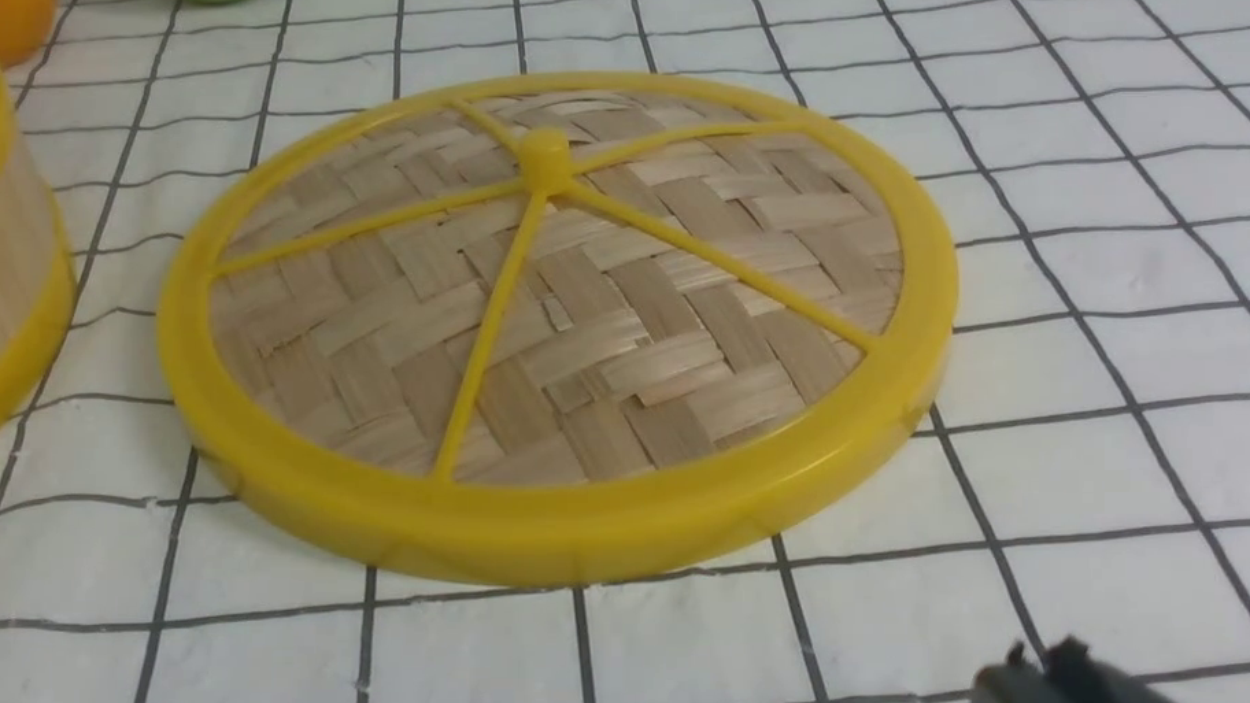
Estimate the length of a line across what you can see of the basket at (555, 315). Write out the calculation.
Real size ≈ 21.3 cm
Edges: (159, 329), (949, 329)
Size in the image = 949 − 159 = 790 px
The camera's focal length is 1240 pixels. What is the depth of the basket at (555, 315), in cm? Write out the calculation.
Distance = focal length × real size ÷ size in the image = 1240 × 21.3 ÷ 790 = 33.4 cm
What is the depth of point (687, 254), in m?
0.34
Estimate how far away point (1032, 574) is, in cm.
27.9
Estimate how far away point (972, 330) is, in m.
0.34
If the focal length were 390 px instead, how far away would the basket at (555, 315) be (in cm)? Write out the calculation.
Distance = focal length × real size ÷ size in the image = 390 × 21.3 ÷ 790 = 10.5 cm
